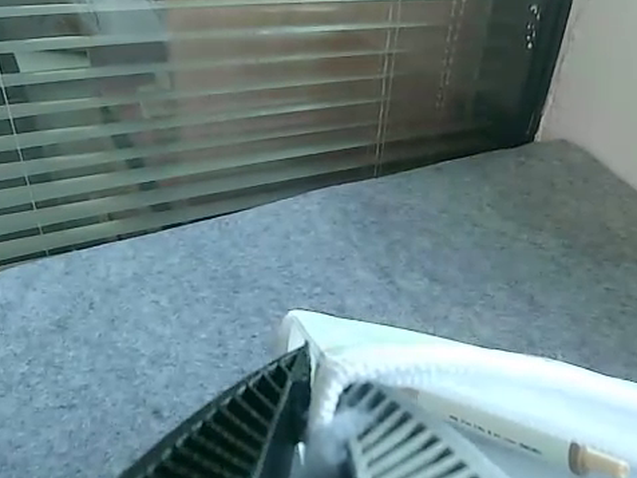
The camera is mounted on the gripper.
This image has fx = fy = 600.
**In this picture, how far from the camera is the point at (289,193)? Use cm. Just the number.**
58.8

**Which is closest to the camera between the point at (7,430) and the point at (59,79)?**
point at (7,430)

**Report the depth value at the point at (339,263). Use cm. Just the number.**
50.9

